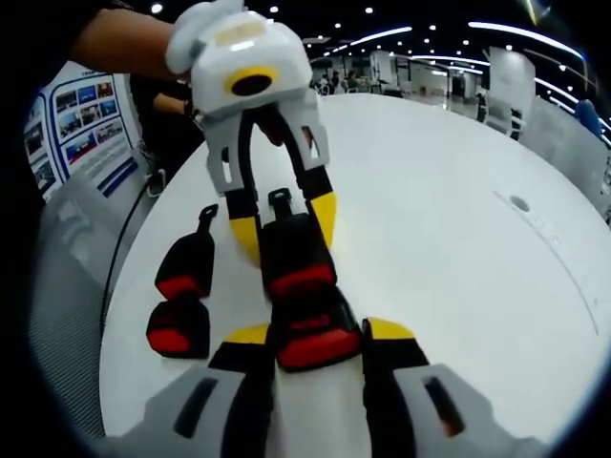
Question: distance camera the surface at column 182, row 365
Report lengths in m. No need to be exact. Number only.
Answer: 0.11

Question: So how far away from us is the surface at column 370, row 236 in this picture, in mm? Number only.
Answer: 183

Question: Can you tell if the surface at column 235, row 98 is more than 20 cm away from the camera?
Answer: no

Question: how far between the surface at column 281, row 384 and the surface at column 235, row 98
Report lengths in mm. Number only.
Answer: 177

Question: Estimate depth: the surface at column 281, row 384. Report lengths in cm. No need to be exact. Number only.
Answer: 10

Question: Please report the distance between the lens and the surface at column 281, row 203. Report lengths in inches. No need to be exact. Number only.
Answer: 9

